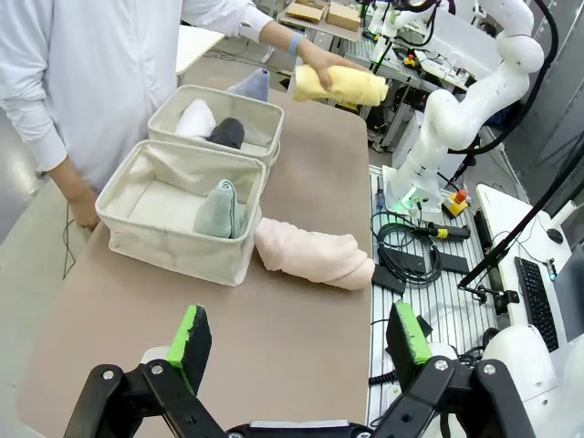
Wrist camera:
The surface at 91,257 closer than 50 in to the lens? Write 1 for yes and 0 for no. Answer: 1
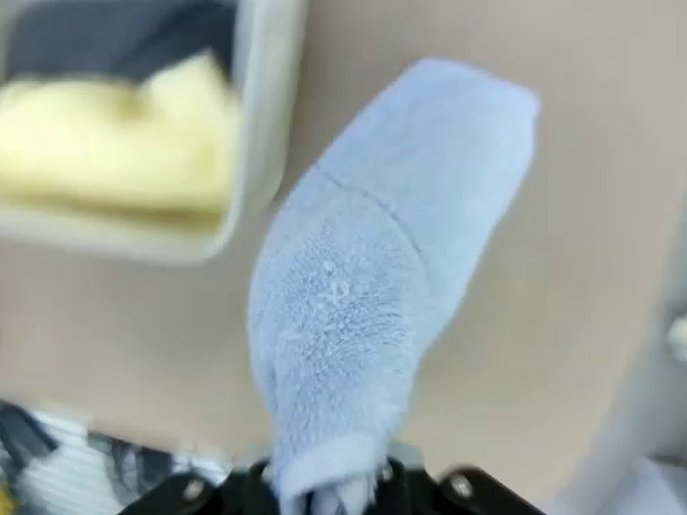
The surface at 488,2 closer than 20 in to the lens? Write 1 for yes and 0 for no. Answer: 1
